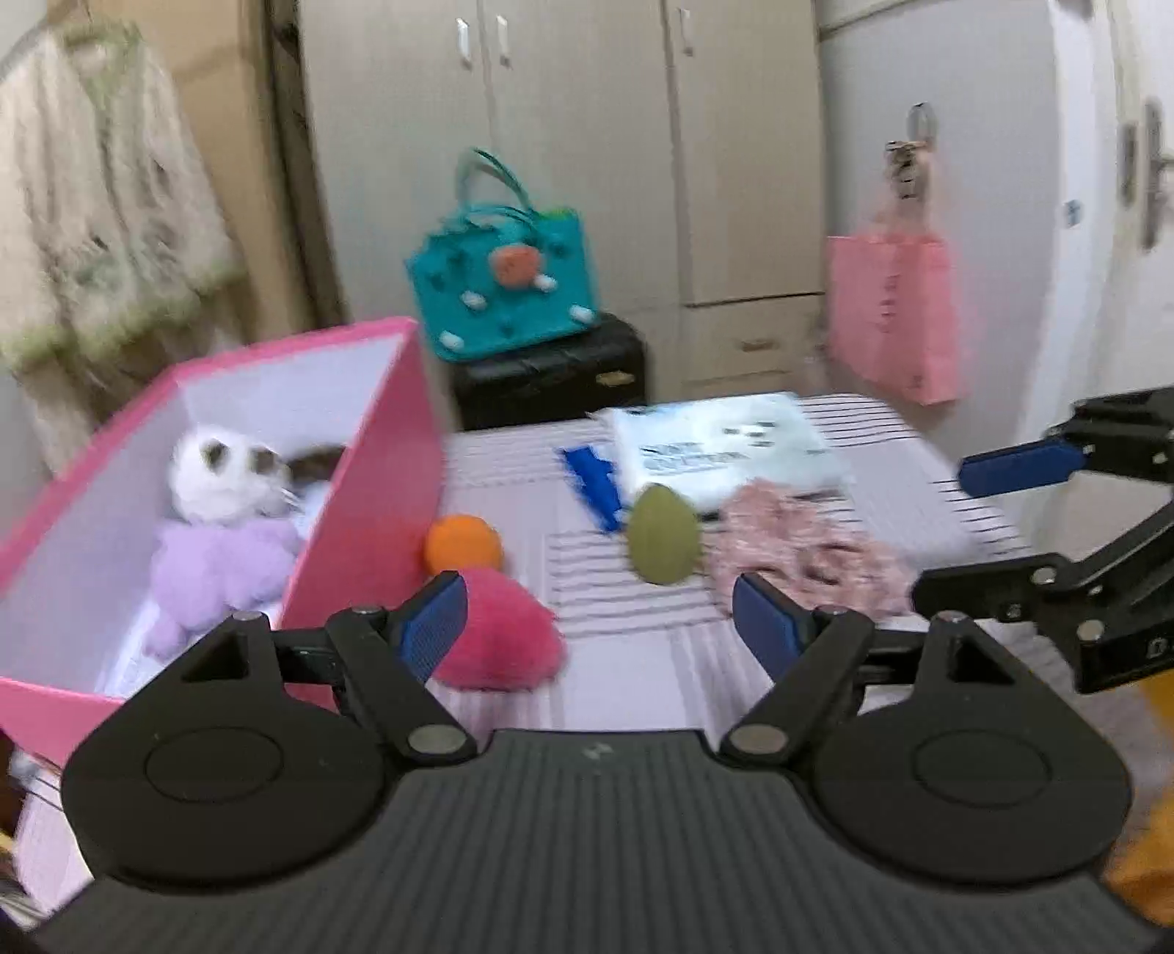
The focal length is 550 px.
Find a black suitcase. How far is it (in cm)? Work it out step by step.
Location: (564, 379)
Opposite edges: (453, 394), (645, 354)
Size in pixels = √((645 − 453)² + (394 − 354)²) = 196 px
True size ≈ 34.0 cm
Depth = focal length × true size ÷ size in pixels = 550 × 34.0 ÷ 196 = 95.4 cm
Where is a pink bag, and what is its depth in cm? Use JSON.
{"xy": [890, 303], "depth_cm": 83.1}
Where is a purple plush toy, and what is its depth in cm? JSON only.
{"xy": [210, 571], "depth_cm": 25.2}
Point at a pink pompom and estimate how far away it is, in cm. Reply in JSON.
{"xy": [511, 647], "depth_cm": 21.7}
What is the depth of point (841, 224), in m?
1.061
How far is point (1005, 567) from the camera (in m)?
0.122
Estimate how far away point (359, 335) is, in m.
0.336
